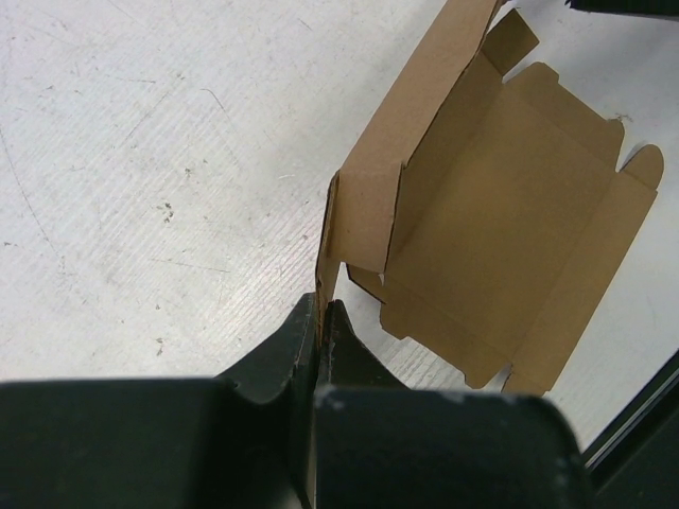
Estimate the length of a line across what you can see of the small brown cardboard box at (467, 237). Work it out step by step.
True size ≈ 16.4 cm
Endpoints: (413, 337), (557, 75)
Size in the image = √((557 − 413)² + (337 − 75)²) = 299 px
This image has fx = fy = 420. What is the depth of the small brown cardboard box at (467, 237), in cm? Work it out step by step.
Depth = focal length × true size / size in the image = 420 × 16.4 / 299 = 23.0 cm
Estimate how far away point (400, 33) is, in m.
0.238
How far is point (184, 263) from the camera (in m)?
0.242
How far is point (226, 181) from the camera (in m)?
0.241
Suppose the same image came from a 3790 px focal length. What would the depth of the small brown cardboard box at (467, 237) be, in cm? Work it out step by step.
Depth = focal length × true size / size in the image = 3790 × 16.4 / 299 = 207.9 cm
